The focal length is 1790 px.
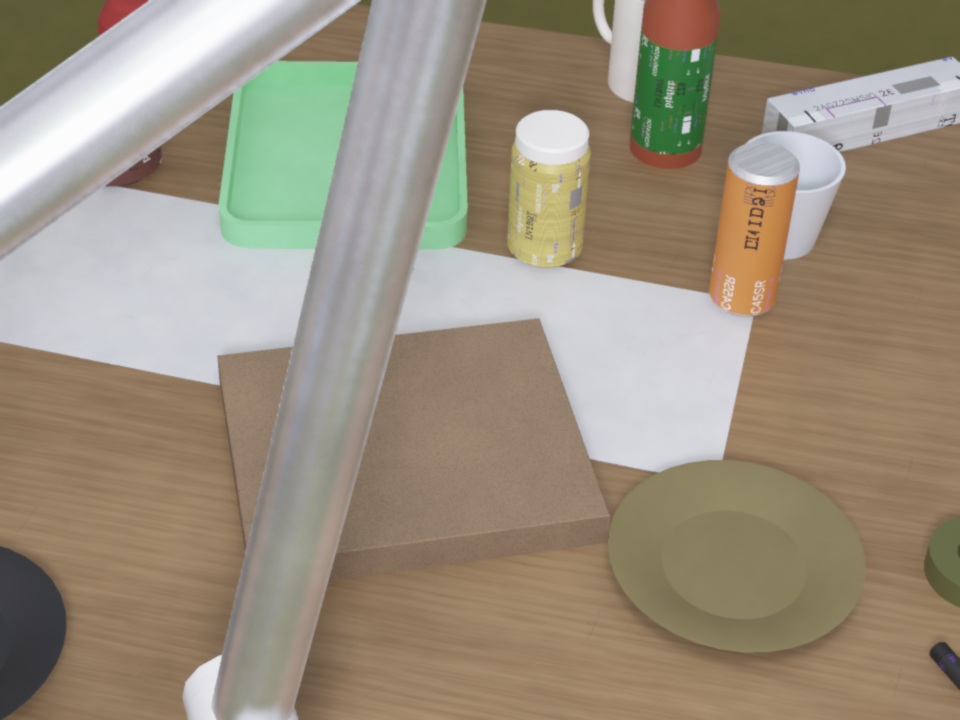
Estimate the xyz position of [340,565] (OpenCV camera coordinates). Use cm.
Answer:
(-9.1, 13.5, 117.5)

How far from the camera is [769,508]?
4.052 ft

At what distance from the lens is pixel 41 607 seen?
114.5cm

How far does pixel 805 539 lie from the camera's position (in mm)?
1215

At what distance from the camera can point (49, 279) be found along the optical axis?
1.407 meters

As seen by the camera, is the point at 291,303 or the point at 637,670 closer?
the point at 637,670

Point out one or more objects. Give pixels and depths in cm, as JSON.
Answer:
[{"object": "jar", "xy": [548, 188], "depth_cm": 137.6}, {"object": "can", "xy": [753, 228], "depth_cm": 133.6}]

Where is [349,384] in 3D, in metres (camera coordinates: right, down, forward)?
(-0.055, 0.010, 0.758)

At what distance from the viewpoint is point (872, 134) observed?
61.78 inches

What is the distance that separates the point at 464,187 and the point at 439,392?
0.253 meters

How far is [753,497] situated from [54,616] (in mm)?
475

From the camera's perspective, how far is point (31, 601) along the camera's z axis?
1150 mm

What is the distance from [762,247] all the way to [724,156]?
230 millimetres

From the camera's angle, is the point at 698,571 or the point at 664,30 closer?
the point at 698,571

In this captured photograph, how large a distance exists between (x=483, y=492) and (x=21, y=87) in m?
2.080

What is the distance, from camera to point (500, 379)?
1295mm

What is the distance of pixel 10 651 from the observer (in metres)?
1.128

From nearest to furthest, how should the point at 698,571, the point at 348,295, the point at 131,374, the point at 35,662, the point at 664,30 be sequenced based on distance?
the point at 348,295 → the point at 35,662 → the point at 698,571 → the point at 131,374 → the point at 664,30
